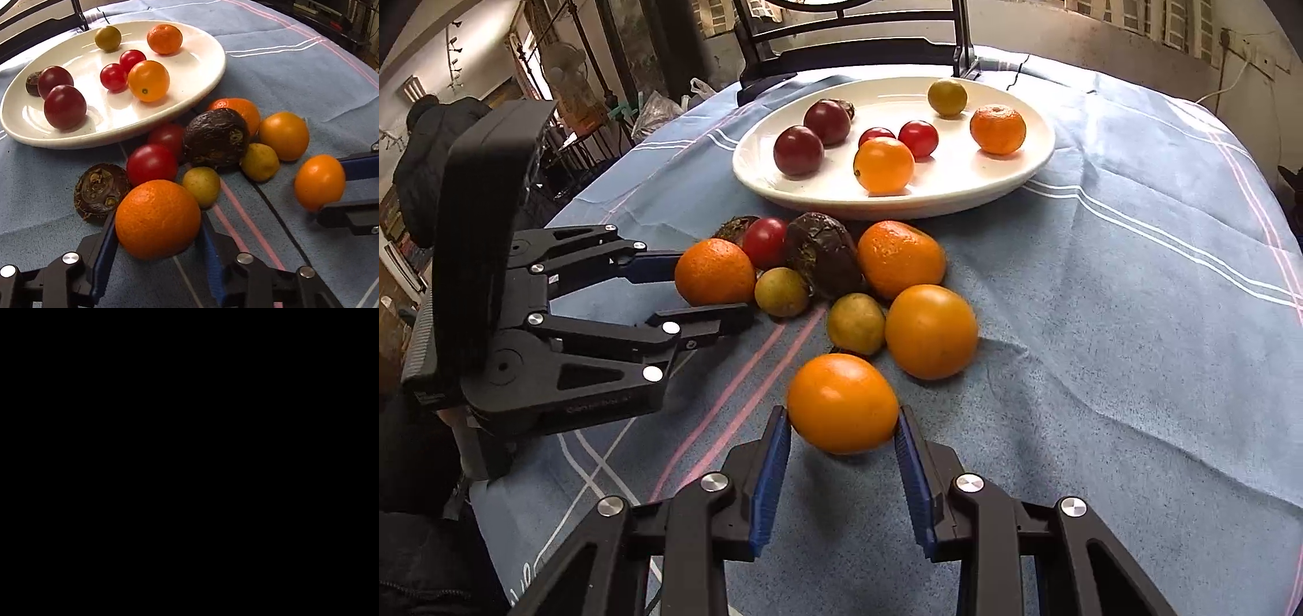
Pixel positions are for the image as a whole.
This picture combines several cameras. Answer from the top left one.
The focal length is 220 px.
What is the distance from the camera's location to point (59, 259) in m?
0.065

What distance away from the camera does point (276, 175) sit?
15.3cm

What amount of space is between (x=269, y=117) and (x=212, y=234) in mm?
103

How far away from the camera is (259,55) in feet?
0.904

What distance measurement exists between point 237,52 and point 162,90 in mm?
163

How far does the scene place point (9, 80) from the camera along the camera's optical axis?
0.267m

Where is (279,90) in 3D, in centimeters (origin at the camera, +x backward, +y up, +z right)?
(-22.0, 7.0, 10.2)

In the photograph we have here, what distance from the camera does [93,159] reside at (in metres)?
0.159

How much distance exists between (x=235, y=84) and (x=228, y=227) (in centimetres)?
15.4

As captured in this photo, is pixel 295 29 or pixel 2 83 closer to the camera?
pixel 2 83

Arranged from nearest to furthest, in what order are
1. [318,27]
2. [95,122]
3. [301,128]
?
[301,128]
[95,122]
[318,27]

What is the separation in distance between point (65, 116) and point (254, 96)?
0.593 feet

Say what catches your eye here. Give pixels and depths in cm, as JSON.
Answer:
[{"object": "white plate", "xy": [195, 81], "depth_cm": 21.2}]

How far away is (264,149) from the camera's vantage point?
0.460ft

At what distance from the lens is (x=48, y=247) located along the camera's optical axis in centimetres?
11.2

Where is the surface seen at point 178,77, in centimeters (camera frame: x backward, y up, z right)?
(-22.1, 8.2, -1.0)

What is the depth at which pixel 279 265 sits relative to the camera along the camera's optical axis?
0.112 m

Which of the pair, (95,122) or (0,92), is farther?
(0,92)
